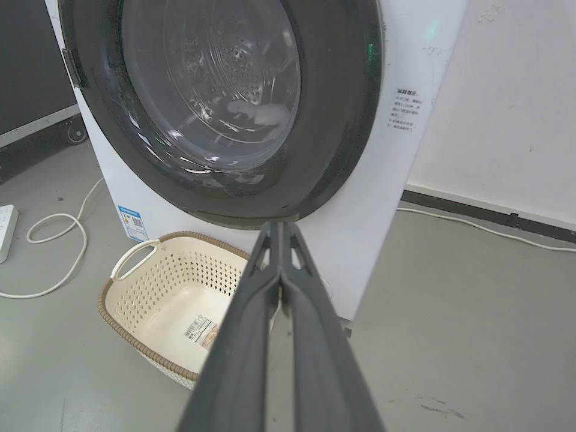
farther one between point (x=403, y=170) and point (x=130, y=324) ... Point (x=130, y=324).
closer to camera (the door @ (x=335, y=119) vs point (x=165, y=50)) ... The door @ (x=335, y=119).
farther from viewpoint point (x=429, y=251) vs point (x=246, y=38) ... Point (x=429, y=251).
